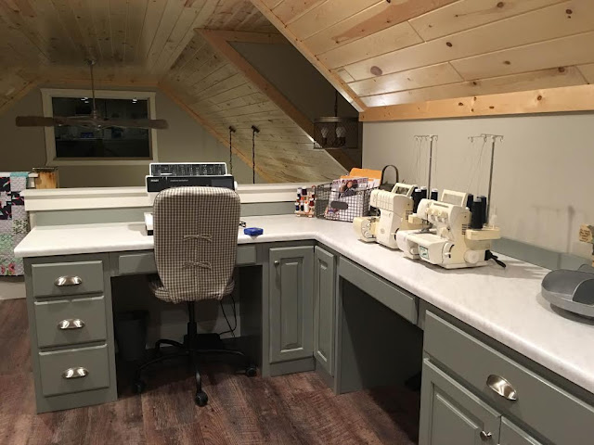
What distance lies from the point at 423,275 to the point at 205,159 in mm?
5849

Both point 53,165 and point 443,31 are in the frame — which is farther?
point 53,165

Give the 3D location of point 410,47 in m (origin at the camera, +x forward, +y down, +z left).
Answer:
(2.48, -0.82, -0.54)

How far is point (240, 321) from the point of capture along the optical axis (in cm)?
331

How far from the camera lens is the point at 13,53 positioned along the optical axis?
4.86 metres

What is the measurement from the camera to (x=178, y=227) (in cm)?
236

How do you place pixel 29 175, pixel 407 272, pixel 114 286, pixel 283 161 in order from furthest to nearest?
pixel 283 161
pixel 29 175
pixel 114 286
pixel 407 272

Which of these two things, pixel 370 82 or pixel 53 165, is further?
pixel 53 165

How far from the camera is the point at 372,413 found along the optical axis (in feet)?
8.21

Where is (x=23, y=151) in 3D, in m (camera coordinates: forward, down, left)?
(6.77, -0.91, 3.52)

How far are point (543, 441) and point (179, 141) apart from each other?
21.8 feet

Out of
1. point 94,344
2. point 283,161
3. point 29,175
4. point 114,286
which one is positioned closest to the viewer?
point 94,344

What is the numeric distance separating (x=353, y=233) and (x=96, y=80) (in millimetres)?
5280

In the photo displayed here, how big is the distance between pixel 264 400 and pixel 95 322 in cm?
90

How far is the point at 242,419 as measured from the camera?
8.05ft

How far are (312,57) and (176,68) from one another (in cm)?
286

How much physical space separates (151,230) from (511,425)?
1824 mm

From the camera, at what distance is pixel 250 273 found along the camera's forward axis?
300 centimetres

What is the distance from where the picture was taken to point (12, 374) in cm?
289

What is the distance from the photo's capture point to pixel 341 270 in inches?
96.8

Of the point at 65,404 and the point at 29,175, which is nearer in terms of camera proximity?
the point at 65,404

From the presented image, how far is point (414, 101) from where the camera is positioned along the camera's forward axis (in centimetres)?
285

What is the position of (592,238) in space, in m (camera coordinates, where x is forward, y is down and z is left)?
(1.75, 0.05, -0.98)
